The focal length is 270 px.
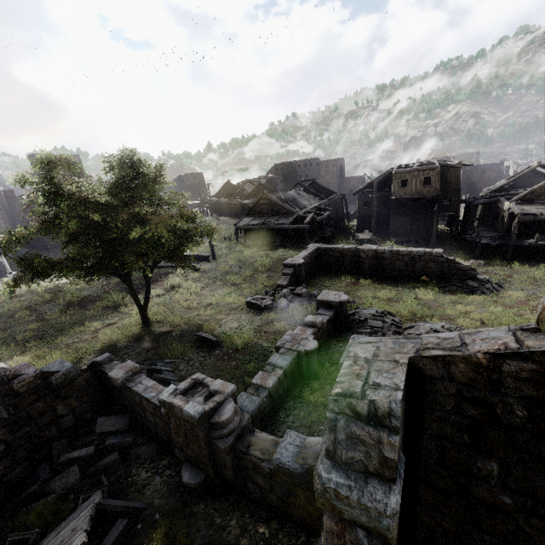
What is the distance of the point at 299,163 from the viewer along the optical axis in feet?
250

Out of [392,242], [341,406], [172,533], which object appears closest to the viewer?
[341,406]

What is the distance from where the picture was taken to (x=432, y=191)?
30969 millimetres

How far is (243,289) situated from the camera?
21688mm

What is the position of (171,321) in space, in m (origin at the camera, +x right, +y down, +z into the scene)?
(-6.25, 3.04, 16.89)

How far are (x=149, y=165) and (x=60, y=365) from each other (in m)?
9.63

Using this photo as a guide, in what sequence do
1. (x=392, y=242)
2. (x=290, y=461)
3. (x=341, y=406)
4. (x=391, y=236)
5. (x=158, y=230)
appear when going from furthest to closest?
(x=391, y=236) → (x=392, y=242) → (x=158, y=230) → (x=290, y=461) → (x=341, y=406)

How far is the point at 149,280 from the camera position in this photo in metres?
16.2

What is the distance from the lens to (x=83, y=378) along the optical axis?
878 cm

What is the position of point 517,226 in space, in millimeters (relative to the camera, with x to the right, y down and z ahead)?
(21984, -4167, 24469)

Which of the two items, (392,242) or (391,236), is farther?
(391,236)

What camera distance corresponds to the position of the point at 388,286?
832 inches

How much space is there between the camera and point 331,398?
3.05 meters

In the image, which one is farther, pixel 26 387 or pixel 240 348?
pixel 240 348

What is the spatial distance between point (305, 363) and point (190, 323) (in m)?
8.20

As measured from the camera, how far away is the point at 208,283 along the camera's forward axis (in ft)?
74.8

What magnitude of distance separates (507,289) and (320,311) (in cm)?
1462

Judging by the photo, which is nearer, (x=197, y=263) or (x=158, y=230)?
(x=158, y=230)

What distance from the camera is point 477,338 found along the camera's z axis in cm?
328

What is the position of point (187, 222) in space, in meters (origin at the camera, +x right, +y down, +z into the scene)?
(-4.57, -2.69, 14.70)

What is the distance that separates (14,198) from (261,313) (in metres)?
37.0

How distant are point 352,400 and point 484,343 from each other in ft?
5.51

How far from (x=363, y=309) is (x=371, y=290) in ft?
12.1
